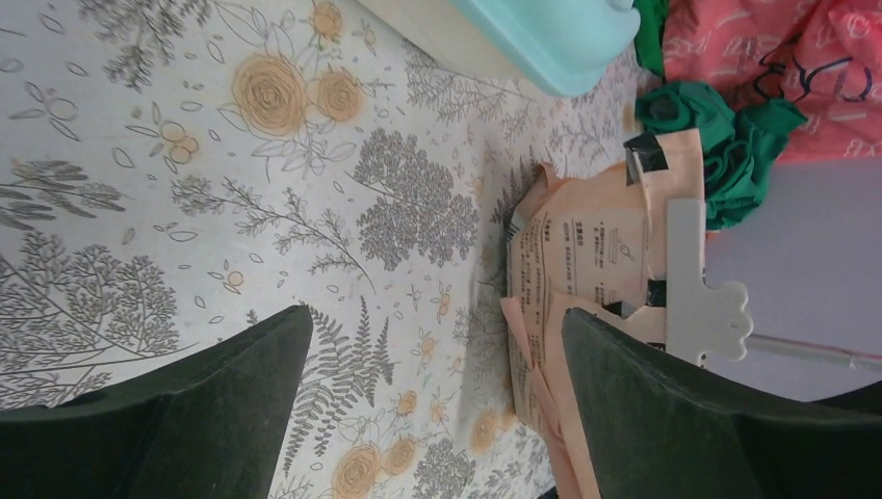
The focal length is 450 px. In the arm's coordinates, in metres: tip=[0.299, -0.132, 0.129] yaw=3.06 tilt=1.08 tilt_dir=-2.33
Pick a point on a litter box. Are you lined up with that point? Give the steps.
Litter box: pixel (549, 42)
Going straight down, the gripper lands at: (258, 271)
Gap right in the image ≈ 0.105 m
Gap up in the image ≈ 0.117 m
Image right, in the arm's axes = (cos(yaw), sin(yaw)) = (cos(3.06), sin(3.06)) = (-0.997, 0.082)
Image up, in the arm's axes = (-sin(yaw), cos(yaw)) = (-0.082, -0.997)
Move = gap right · image right + gap up · image up = 0.105 · (-0.997, 0.082) + 0.117 · (-0.082, -0.997) = (-0.114, -0.108) m
Target = tip + move = (0.299, -0.132) + (-0.114, -0.108) = (0.185, -0.240) m
Distance to move = √((-0.114)² + (-0.108)²) = 0.157 m
Lined up (within 0.02 m)? 0.157 ≥ 0.02, so no
